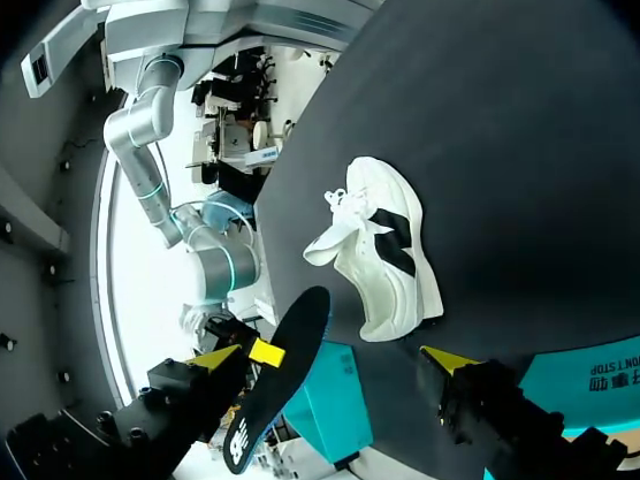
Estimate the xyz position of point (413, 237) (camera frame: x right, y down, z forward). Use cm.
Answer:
(13.3, -0.5, 32.8)

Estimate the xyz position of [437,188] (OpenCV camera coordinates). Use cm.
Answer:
(16.4, -7.5, 30.8)

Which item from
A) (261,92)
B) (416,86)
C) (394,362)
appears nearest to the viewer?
(416,86)

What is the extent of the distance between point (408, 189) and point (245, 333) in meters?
0.314

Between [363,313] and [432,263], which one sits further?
[363,313]

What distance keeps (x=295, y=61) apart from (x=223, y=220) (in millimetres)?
2140

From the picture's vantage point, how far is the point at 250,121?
11.222 ft

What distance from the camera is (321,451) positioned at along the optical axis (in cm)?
46.3

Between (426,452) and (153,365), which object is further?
(153,365)

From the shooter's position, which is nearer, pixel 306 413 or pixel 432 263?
pixel 432 263

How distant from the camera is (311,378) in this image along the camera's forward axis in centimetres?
47.0

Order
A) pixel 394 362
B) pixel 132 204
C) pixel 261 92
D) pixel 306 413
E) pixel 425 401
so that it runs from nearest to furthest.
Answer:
pixel 425 401, pixel 394 362, pixel 306 413, pixel 132 204, pixel 261 92

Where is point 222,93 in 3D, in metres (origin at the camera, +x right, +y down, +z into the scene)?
(-1.412, -2.129, 2.850)

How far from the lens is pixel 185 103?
3558 millimetres

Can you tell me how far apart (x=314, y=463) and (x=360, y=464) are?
1.886 ft

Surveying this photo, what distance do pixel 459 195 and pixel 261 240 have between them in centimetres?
98.6

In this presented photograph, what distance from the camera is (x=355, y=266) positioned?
327 millimetres

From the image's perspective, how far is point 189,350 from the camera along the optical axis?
2584mm

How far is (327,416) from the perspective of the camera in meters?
0.451

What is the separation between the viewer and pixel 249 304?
3.123m

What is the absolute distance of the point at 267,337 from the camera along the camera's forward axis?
10.159ft

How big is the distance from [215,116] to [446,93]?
4.109 m

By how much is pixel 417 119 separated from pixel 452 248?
0.664 feet
